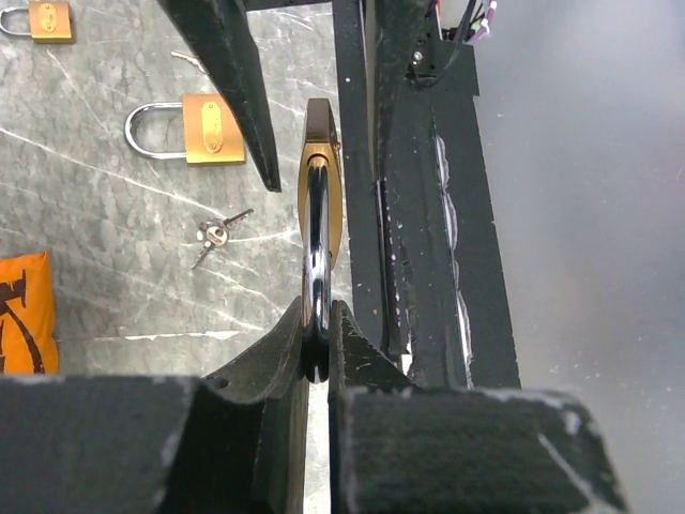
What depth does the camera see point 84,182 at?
Roughly 35.0 cm
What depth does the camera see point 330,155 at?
Roughly 14.2 cm
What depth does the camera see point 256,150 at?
Roughly 16.5 cm
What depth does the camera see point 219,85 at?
Roughly 14.4 cm
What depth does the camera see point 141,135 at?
Roughly 37.0 cm
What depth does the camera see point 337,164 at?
Roughly 15.3 cm
